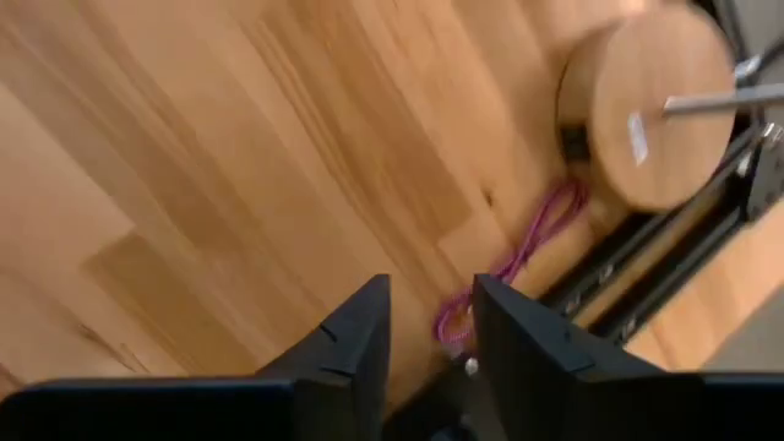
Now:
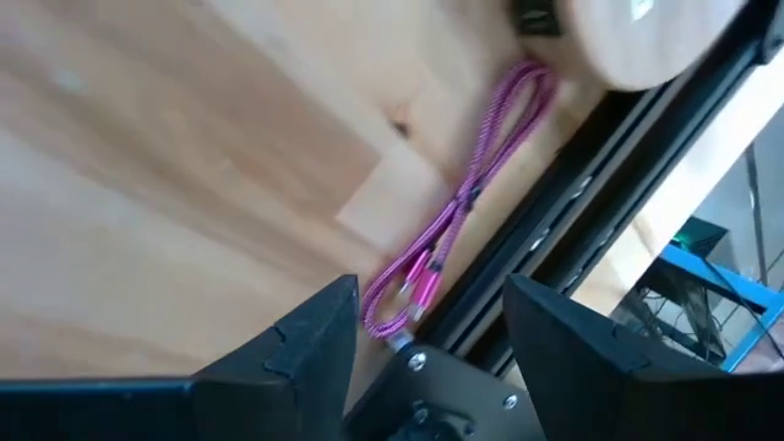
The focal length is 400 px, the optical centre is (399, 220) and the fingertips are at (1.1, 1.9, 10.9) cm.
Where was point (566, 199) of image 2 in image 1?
[594, 278]
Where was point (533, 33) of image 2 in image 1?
[573, 159]
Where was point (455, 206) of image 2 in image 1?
[514, 260]
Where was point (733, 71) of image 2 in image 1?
[724, 223]
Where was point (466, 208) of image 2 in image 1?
[522, 262]
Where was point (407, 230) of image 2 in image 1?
[479, 271]
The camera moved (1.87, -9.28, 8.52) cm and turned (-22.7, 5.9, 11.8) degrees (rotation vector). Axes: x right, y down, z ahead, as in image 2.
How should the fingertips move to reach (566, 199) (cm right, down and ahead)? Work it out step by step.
Match in image 1: (594, 278)
Lens distortion: small
Without the rotation = (594, 278) rotated by (22.7, -5.9, -11.8) degrees = (543, 81)
Shift in y = 81 - 199 = -118 px
Pixels from centre = 81 - 220 = -139 px
Depth = (focal length × move down - pixels from centre × move ahead) / shift = (400 × (-9.28) - (-139) × 8.52) / (-118) = (-3712 - (-1184.28)) / (-118) = -2527.72 / (-118) = 21.4 cm
Right of the camera = (x - centre x) × depth / focal length = (566 - 399) × 21.4 / 400 = 8.9 cm
Down from the camera = (y - centre y) × depth / focal length = (199 - 220) × 21.4 / 400 = -1.1 cm
Offset = (right, down, depth) - fingertips = (8.9, -1.1, 21.4) - (1.1, 1.9, 10.9) = (7.8, -3.0, 10.5) cm
Would closing now pinch that exact spot? no
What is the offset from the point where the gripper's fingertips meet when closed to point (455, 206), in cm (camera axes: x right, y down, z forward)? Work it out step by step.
Match in image 1: (514, 260)
Lens distortion: small
Without the rotation = (514, 260) rotated by (22.7, -5.9, -11.8) degrees = (464, 78)
Shift in y = 78 - 206 = -128 px
Pixels from centre = 78 - 220 = -142 px
Depth = (focal length × move down - pixels from centre × move ahead) / shift = (400 × (-9.28) - (-142) × 8.52) / (-128) = (-3712 - (-1209.84)) / (-128) = -2502.16 / (-128) = 19.5 cm
Right of the camera = (x - centre x) × depth / focal length = (455 - 399) × 19.5 / 400 = 2.7 cm
Down from the camera = (y - centre y) × depth / focal length = (206 - 220) × 19.5 / 400 = -0.7 cm
Offset = (right, down, depth) - fingertips = (2.7, -0.7, 19.5) - (1.1, 1.9, 10.9) = (1.6, -2.6, 8.6) cm
Would closing now pinch that exact spot? no
